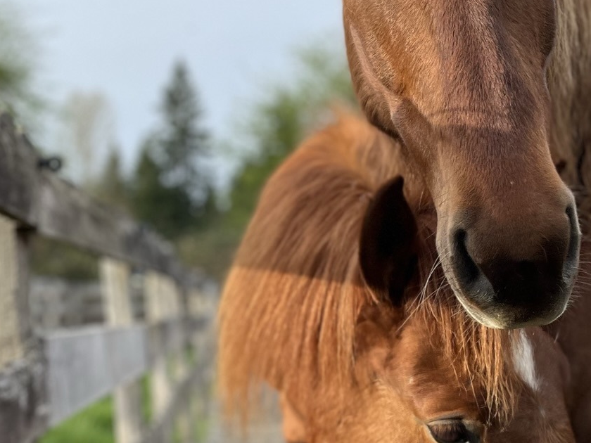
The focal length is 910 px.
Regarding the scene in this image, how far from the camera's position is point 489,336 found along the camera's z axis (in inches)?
75.3

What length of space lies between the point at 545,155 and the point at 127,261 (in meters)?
3.30

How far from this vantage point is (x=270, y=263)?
245cm

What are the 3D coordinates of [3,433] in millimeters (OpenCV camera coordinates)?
(-644, 467, 1997)

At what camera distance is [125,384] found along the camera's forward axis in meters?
4.65

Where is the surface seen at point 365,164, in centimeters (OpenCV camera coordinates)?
(19, -16, 255)

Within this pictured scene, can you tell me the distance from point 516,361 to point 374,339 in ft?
1.14

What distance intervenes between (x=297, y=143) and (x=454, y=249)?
1.82m

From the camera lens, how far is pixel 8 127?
2242 mm

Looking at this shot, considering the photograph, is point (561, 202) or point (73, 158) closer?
point (561, 202)

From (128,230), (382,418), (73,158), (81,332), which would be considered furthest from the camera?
(73,158)

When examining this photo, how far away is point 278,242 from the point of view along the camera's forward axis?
97.5 inches

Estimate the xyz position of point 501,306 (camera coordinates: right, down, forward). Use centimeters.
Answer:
(34, 14, 151)

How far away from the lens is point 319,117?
3.39 meters

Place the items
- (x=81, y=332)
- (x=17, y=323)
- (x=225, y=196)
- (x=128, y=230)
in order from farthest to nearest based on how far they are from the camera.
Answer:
(x=225, y=196), (x=128, y=230), (x=81, y=332), (x=17, y=323)

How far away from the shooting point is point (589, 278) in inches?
83.0

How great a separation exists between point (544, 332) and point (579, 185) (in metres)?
0.43

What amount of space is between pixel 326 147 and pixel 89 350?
1.16m

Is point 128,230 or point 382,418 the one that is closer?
point 382,418

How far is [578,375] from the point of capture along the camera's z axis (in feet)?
6.92

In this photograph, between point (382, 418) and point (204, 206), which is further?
point (204, 206)

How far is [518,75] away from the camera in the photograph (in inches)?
66.4

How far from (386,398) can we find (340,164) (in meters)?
0.81
